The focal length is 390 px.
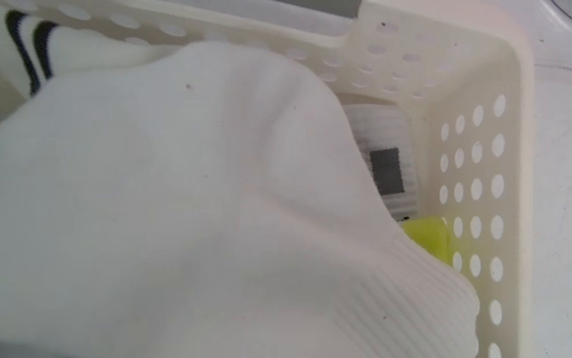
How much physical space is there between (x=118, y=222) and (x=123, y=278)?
0.013 metres

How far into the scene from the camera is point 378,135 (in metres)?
0.182

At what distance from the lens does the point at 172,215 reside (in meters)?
0.110

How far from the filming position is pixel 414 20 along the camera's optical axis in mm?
124

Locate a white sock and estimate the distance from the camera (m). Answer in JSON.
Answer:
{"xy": [162, 214], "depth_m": 0.111}

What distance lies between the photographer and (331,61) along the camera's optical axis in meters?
0.155

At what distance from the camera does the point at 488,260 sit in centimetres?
13.4

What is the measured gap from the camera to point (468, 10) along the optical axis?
0.399ft

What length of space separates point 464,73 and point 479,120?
19 mm

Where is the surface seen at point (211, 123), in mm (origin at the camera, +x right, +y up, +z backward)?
(-18, 14, -117)

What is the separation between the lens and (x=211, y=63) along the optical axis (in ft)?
0.397

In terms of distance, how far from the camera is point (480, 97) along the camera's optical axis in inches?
5.69

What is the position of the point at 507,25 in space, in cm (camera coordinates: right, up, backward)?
(7.6, 5.0, -12.2)

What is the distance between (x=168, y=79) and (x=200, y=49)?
0.011 meters

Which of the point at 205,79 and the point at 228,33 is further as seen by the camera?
the point at 228,33

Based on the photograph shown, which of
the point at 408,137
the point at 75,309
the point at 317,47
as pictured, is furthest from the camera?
the point at 408,137

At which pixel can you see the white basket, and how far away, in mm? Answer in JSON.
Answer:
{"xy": [515, 82], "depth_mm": 125}

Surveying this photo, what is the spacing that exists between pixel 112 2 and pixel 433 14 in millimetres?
98

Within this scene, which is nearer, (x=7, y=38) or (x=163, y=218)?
(x=163, y=218)
